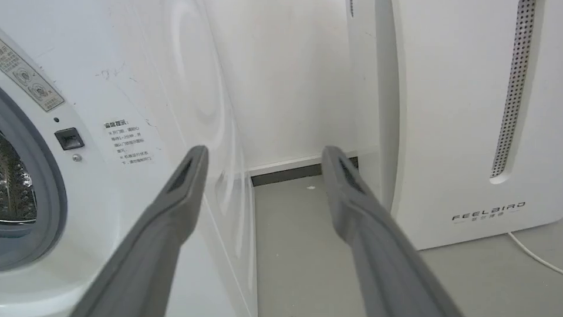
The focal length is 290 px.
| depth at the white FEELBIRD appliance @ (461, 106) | 45 cm |
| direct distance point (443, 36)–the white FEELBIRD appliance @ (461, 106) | 12 cm |
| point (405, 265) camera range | 7 cm |
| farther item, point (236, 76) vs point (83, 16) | point (236, 76) |
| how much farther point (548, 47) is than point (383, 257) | 34 cm |
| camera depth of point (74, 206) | 32 cm |
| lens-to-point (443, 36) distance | 39 cm |
